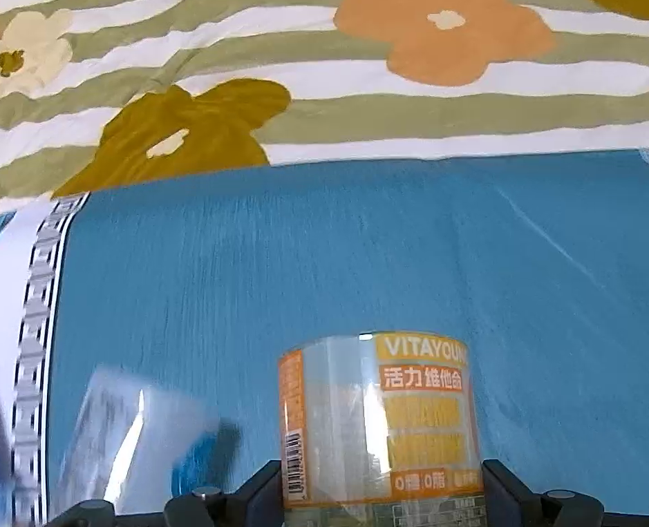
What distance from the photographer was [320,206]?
29.1 cm

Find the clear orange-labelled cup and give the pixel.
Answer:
(386,470)

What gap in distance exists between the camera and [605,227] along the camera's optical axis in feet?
0.900

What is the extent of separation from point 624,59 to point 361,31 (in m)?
0.362

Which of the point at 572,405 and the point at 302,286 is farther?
the point at 302,286

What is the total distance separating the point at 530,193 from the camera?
11.36 inches

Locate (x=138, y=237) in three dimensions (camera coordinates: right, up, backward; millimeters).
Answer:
(-109, 18, -291)

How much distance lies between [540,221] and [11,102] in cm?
75.3

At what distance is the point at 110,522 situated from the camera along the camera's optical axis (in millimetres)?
84

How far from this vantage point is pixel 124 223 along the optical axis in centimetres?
29.7

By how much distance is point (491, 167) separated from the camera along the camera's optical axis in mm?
305

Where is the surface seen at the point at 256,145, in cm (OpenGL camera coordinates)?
(-7.7, 13.2, -56.1)

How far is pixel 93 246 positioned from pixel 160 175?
0.277 m

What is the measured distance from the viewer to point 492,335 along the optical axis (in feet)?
0.811

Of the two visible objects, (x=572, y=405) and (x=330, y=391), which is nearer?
(x=330, y=391)

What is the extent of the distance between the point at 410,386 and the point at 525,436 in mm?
135

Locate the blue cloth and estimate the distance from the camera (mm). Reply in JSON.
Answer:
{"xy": [534, 290], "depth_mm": 257}

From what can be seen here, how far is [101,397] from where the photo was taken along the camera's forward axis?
187mm
